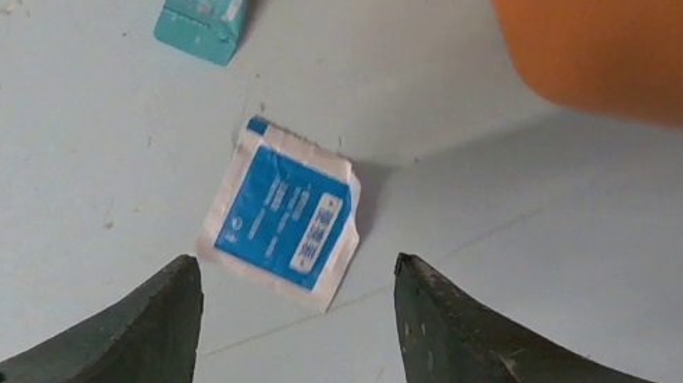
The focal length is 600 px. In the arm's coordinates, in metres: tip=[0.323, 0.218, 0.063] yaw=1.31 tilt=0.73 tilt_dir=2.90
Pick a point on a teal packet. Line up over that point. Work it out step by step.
Teal packet: at (201, 18)
Spot straight below the gripper: (299, 228)
Offset right in the picture ~ -0.029 m
Offset up in the picture ~ 0.066 m
Picture right, in the arm's axes = (cos(yaw), sin(yaw)) = (cos(1.31), sin(1.31)) = (0.258, 0.966)
Picture up, in the arm's axes = (-sin(yaw), cos(yaw)) = (-0.966, 0.258)
Move = offset right * picture right + offset up * picture up = -0.029 * (0.258, 0.966) + 0.066 * (-0.966, 0.258) = (-0.071, -0.011) m
New position = tip + move = (0.323, 0.218) + (-0.071, -0.011) = (0.252, 0.207) m
Distance to move = sqrt((-0.071)**2 + (-0.011)**2) = 0.072 m
Lined up before moving (within 0.02 m)? 0.072 >= 0.02, so no
